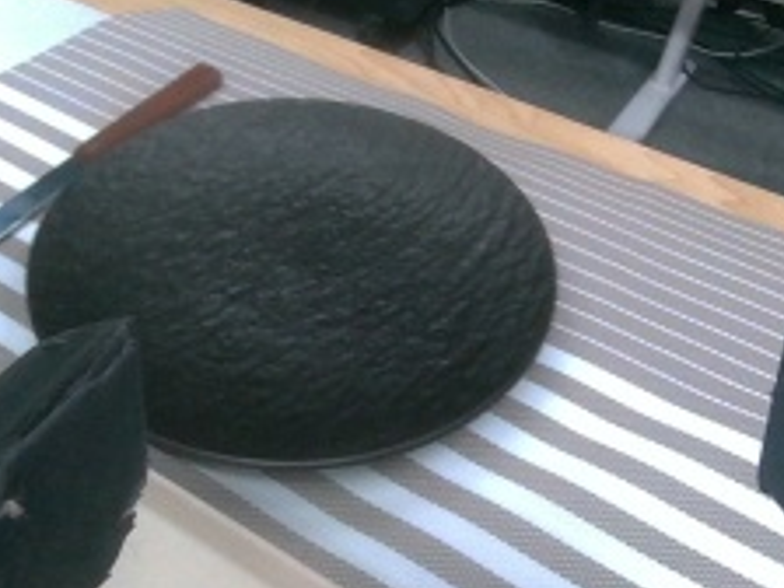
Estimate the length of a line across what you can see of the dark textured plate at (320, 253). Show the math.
True span ≈ 20.1 cm
Edges: (29, 283), (554, 283)
Span in pixels = 554 - 29 = 525 px
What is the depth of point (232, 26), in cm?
50.8
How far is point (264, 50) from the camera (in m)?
0.466
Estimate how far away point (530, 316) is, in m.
0.292
